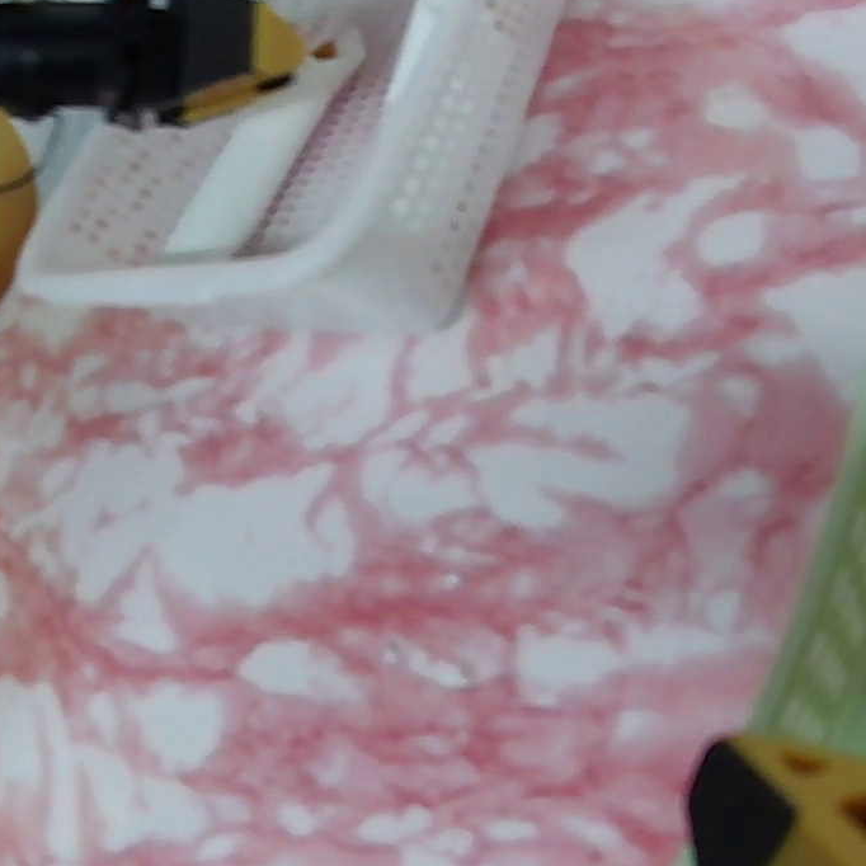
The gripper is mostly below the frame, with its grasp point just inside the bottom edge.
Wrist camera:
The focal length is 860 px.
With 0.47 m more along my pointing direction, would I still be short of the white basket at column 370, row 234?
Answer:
No
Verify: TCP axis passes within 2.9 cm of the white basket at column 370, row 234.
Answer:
Yes
